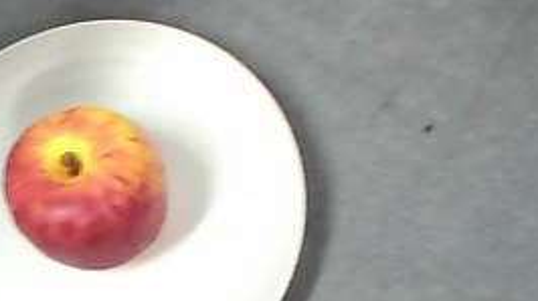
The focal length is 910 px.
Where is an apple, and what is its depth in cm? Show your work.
Position in the image: (83, 170)
Edges: (5, 187), (164, 187)
Span in pixels = 164 - 5 = 159 px
Actual span ≈ 7.0 cm
Distance = focal length × actual span / span in pixels = 910 × 7.0 / 159 = 40.1 cm
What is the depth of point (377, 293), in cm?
43.4
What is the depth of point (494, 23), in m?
0.467
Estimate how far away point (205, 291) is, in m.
0.433
